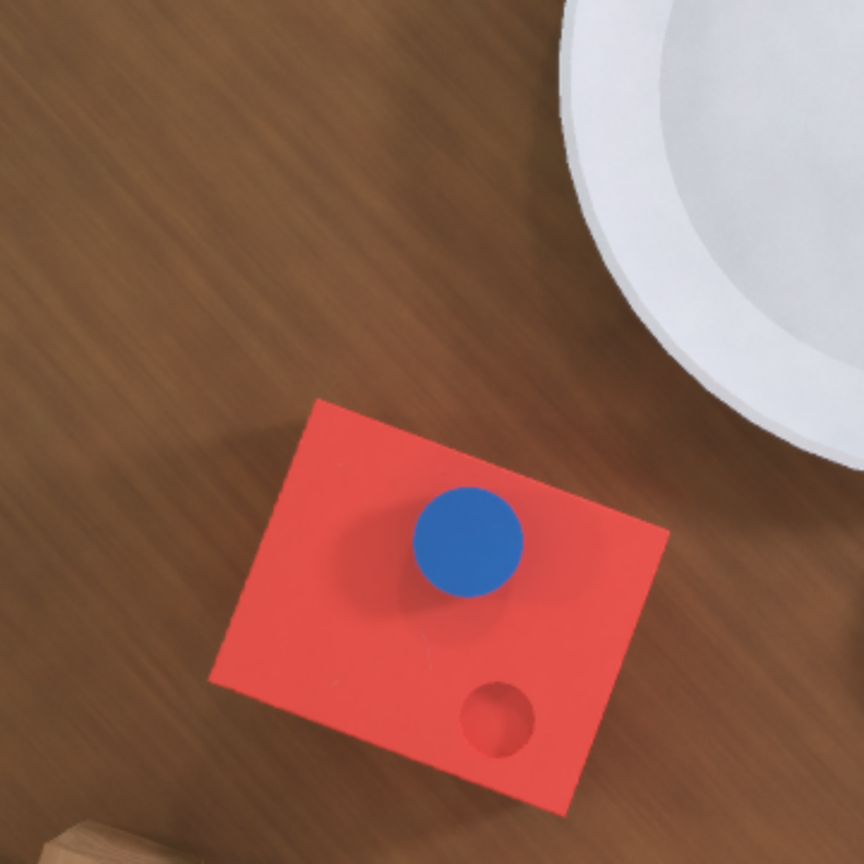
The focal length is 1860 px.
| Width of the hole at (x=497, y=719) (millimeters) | 18 |
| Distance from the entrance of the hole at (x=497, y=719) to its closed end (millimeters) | 4 |
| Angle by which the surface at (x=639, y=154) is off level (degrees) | 24 |
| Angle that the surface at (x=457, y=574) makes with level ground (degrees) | 0 |
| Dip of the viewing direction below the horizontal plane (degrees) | 85 |
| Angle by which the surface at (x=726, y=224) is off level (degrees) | 0 |
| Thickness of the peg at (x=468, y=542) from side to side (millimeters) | 26 |
